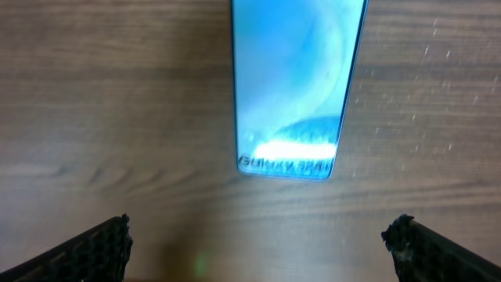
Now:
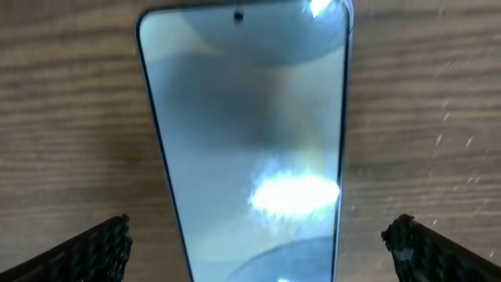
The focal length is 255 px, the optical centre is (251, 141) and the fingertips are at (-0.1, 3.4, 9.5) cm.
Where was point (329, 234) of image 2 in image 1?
[338, 115]
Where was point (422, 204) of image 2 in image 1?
[406, 103]
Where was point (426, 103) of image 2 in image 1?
[420, 21]
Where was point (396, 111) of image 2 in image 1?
[399, 24]
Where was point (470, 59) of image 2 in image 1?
out of view
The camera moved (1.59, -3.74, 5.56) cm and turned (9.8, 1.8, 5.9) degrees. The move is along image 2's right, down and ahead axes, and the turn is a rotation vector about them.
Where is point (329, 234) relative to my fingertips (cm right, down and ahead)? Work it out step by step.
Same point in image 1: (338, 115)
Lens distortion: small
Corrected for the turn = (338, 115) rotated by (-9.8, -1.8, -5.9) degrees = (328, 150)
Disparity in y = 150 - 234 = -84 px
Pixels from centre = 150 - 141 = 9 px
Depth = (focal length * move down - pixels from centre * move ahead) / disparity = (255 * (-3.74) - 9 * 5.56) / (-84) = (-953.7 - 50.04) / (-84) = -1003.74 / (-84) = 11.9 cm
Right of the camera = (x - centre x) * depth / focal length = (329 - 251) * 11.9 / 255 = 3.6 cm
Down from the camera = (y - centre y) * depth / focal length = (234 - 141) * 11.9 / 255 = 4.3 cm
From the fingertips = (right, down, depth) - fingertips = (3.6, 4.3, 11.9) - (-0.1, 3.4, 9.5) = (3.7, 0.9, 2.4) cm
Between the fingers? no
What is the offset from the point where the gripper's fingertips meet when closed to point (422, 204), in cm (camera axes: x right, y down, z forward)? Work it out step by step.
Same point in image 1: (406, 103)
Lens distortion: small
Corrected for the turn = (406, 103) rotated by (-9.8, -1.8, -5.9) degrees = (391, 132)
Disparity in y = 132 - 204 = -72 px
Pixels from centre = 132 - 141 = -9 px
Depth = (focal length * move down - pixels from centre * move ahead) / disparity = (255 * (-3.74) - (-9) * 5.56) / (-72) = (-953.7 - (-50.04)) / (-72) = -903.66 / (-72) = 12.6 cm
Right of the camera: about 8.6 cm
Down from the camera: about 3.2 cm
From the fingertips = (right, down, depth) - fingertips = (8.6, 3.2, 12.6) - (-0.1, 3.4, 9.5) = (8.7, -0.2, 3.1) cm
Between the fingers? no
